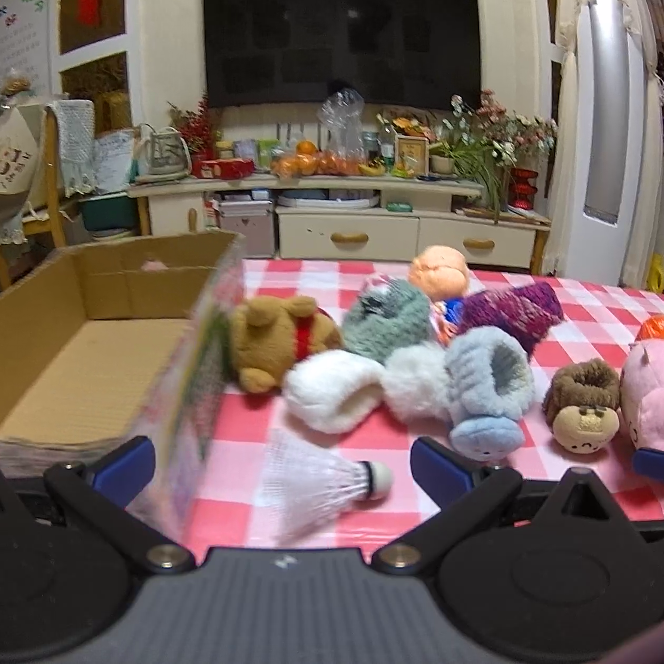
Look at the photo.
Do you think the white shuttlecock seen at <324, 480> or the brown bear seen at <276, 338> is closer to the camera? Answer in a sentence. Answer: Between the white shuttlecock seen at <324, 480> and the brown bear seen at <276, 338>, the lens is nearest to the white shuttlecock.
farther from camera: the light blue slipper seen at <487, 396> or the grey-green plush seen at <387, 322>? Answer in a sentence. Answer: Between the light blue slipper seen at <487, 396> and the grey-green plush seen at <387, 322>, the one lying at greater depth is the grey-green plush.
the grey-green plush seen at <387, 322> how wide
Answer in a sentence. Answer: A gripper closing on the grey-green plush seen at <387, 322> needs an opening of about 3 inches.
Find the distance between the open cardboard box seen at <76, 359> and the camera. Answer in a sentence. Answer: The open cardboard box seen at <76, 359> has a depth from the camera of 14 inches.
Kindly provide the distance between the white shuttlecock seen at <324, 480> and the light blue slipper seen at <487, 396>. Answer in a sentence. Answer: The estimated distance from the light blue slipper seen at <487, 396> to the white shuttlecock seen at <324, 480> is 5 inches.
Which is the closer of the two, the white slipper seen at <332, 398> or the TV cabinet seen at <340, 227>? Answer in a sentence. Answer: Of the two, the white slipper seen at <332, 398> and the TV cabinet seen at <340, 227>, the one nearest the camera is the white slipper.
